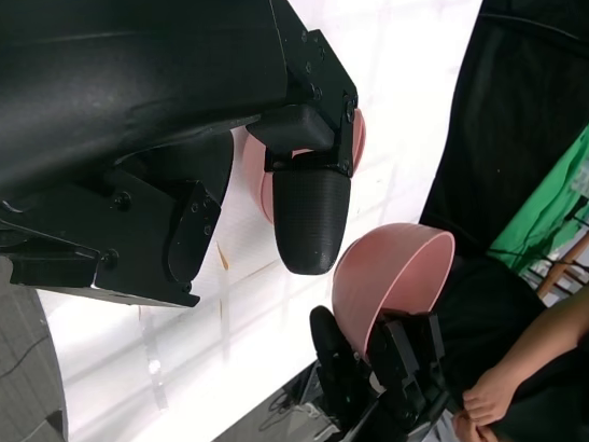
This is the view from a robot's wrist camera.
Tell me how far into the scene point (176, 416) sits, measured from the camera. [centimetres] Approximately 56.7cm.
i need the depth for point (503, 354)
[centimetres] 89.7cm from the camera.
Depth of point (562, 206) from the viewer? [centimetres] Roughly 103.9cm.
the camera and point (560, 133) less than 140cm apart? yes
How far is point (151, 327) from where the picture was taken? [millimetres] It's roughly 425mm from the lens.
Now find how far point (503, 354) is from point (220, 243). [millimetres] Looks like 745mm.
